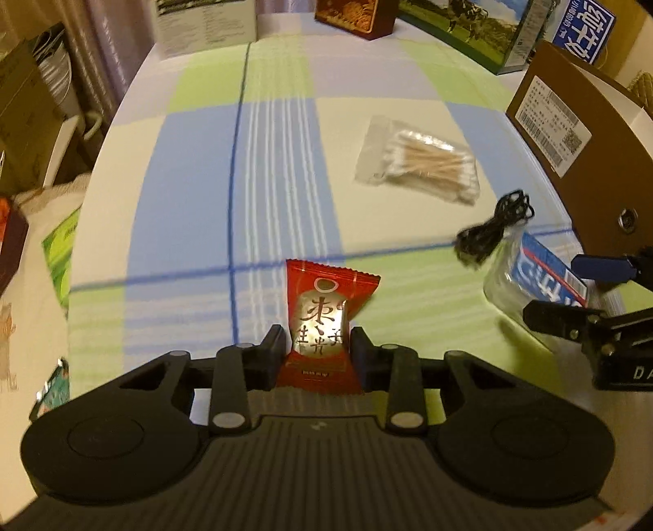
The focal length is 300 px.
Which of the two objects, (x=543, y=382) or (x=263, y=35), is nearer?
(x=543, y=382)

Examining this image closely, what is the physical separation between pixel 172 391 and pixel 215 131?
23.1cm

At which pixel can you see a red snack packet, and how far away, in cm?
(322, 322), 14.7 cm

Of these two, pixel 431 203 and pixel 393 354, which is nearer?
pixel 393 354

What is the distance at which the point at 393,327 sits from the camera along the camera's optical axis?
178 millimetres

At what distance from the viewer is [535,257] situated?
0.176 meters

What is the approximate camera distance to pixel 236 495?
0.039 metres

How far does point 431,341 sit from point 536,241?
11.0cm

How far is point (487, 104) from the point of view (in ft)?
0.989

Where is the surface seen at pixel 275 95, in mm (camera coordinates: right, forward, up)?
(-43, 267, 161)

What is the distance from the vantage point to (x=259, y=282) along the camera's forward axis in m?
0.184

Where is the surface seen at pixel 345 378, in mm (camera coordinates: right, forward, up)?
(12, 138, -57)

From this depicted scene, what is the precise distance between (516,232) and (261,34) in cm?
40.0

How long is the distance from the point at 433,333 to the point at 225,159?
198 mm

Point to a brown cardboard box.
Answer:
(579, 134)

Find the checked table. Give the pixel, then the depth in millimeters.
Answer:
[196, 196], 208 millimeters

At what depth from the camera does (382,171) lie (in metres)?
0.215

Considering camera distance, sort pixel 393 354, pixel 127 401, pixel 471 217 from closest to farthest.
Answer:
1. pixel 127 401
2. pixel 393 354
3. pixel 471 217

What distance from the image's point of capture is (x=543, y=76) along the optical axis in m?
0.213

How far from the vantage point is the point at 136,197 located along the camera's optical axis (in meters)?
0.204
